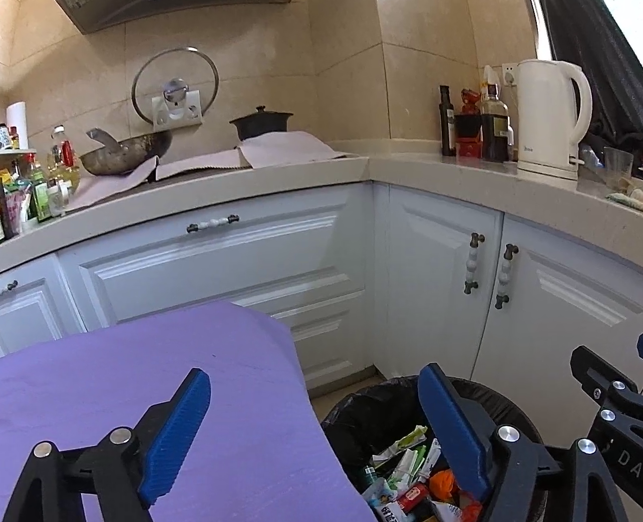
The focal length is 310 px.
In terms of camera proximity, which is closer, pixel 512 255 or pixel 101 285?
pixel 512 255

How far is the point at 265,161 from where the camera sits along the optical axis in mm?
682

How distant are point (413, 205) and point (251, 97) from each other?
82.9 cm

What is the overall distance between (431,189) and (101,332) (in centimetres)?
63.6

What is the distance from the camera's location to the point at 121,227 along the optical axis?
56.3 centimetres

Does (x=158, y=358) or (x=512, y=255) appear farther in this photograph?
(x=512, y=255)

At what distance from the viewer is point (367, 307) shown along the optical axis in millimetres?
919

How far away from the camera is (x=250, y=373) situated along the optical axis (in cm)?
29.7

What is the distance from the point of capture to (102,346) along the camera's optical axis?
0.342m

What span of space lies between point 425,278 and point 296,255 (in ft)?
1.042

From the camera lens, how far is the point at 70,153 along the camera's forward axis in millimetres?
645

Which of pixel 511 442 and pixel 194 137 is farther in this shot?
pixel 194 137

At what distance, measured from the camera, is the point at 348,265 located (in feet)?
2.757

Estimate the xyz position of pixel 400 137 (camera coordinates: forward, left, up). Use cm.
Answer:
(84.9, -23.5, 37.4)

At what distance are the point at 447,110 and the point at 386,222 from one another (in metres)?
0.441

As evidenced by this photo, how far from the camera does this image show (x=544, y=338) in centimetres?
39.9

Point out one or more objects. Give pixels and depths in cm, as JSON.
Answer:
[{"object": "black-lined trash bin", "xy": [359, 416], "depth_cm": 34.8}, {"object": "purple cloth", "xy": [109, 406], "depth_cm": 24.4}, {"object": "wok", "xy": [124, 155], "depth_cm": 66.8}]

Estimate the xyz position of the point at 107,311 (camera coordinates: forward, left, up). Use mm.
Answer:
(604, 515, -110)
